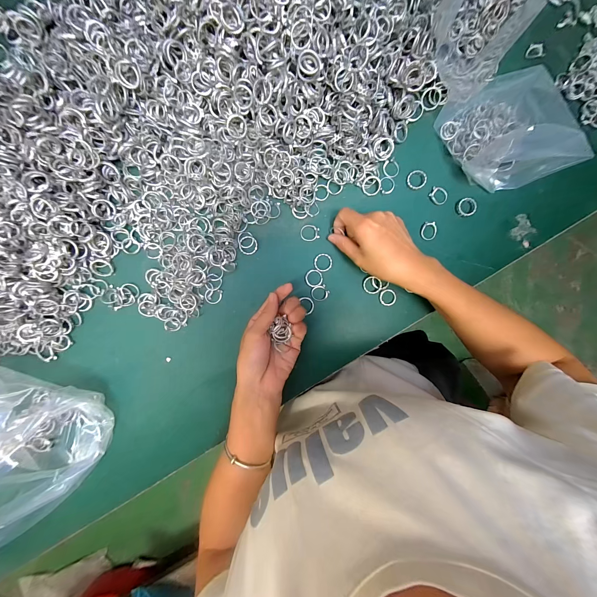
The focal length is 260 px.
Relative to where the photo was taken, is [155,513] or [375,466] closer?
[375,466]

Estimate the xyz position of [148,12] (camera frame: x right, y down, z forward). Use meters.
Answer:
(-0.164, -0.314, 0.282)

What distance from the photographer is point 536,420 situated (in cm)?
22.2

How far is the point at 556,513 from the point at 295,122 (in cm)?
38.8

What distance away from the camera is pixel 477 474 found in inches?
6.59

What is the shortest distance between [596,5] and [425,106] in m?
0.251

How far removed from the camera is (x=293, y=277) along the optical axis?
344 millimetres

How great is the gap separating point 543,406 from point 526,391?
0.84 inches

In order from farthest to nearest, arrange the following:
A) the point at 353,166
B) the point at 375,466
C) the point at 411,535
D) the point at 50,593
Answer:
the point at 50,593 > the point at 353,166 > the point at 375,466 > the point at 411,535

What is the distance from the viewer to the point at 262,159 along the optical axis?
314 millimetres

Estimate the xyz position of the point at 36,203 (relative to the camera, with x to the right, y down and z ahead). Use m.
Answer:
(-0.280, -0.102, 0.275)

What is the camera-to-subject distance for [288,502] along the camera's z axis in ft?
0.641

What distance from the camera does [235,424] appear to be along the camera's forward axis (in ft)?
0.954

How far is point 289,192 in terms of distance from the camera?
1.062 ft

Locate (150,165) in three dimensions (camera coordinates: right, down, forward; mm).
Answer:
(-178, -160, 310)

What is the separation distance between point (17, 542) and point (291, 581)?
44.0cm

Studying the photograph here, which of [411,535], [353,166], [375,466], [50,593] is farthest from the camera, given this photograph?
[50,593]

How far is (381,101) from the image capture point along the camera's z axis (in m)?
0.309

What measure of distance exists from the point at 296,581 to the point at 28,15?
23.05 inches

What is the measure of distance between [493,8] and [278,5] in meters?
0.275

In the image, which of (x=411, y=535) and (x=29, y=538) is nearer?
(x=411, y=535)

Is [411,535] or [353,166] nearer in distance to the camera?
[411,535]

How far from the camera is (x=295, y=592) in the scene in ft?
0.523
